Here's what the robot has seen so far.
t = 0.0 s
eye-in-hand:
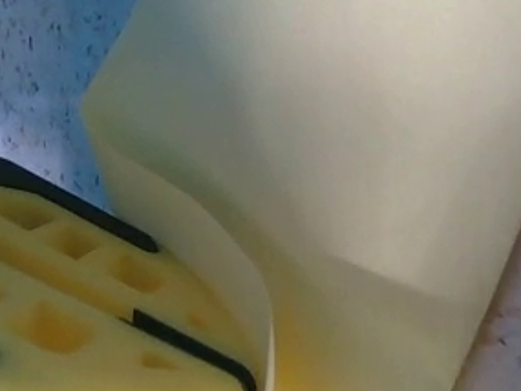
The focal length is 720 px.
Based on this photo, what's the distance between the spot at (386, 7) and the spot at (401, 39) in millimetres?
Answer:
Looks like 5 mm.
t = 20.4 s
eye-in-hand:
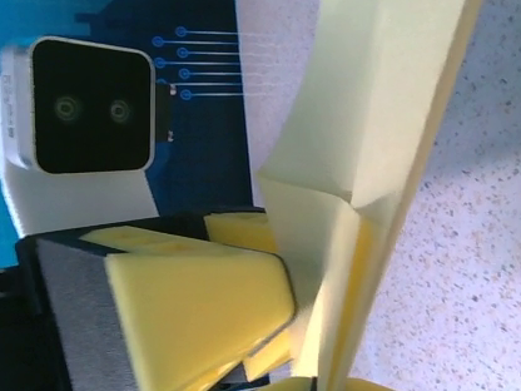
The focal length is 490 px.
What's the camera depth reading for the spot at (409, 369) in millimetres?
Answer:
Around 319 mm.
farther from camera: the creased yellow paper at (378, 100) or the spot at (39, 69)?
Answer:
the spot at (39, 69)
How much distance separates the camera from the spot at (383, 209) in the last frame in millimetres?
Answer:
Estimated at 78 mm.
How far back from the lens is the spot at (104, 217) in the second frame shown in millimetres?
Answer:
The camera is 177 mm from the spot at (104, 217) in the second frame shown.
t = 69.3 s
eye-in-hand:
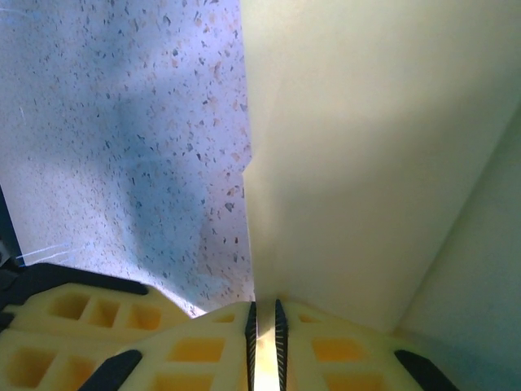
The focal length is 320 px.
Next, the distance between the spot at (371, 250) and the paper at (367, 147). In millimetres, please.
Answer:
Approximately 23 mm.
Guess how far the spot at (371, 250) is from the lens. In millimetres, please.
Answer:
71 mm from the camera.
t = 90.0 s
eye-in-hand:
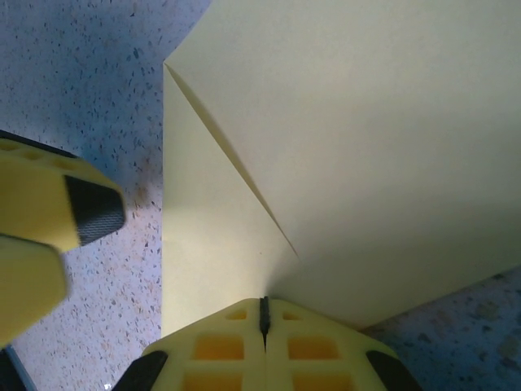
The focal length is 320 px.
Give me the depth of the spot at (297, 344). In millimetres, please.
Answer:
71 mm from the camera.
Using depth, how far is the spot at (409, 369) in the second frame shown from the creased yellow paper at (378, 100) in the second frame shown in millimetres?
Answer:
Roughly 282 mm in a straight line.
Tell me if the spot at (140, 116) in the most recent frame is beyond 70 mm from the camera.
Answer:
yes
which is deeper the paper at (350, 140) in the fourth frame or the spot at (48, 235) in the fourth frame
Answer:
That would be the spot at (48, 235) in the fourth frame.
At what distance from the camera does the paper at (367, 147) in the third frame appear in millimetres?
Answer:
It's about 66 mm away.
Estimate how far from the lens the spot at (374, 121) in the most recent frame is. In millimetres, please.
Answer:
Approximately 72 mm.
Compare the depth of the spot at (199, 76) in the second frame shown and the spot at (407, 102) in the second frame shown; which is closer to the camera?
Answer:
The spot at (407, 102) in the second frame shown, I think.
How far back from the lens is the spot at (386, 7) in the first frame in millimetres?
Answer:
Somewhere near 102 mm.
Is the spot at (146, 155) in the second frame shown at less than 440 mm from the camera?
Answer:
yes
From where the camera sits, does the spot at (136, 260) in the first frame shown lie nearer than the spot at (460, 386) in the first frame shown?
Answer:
no
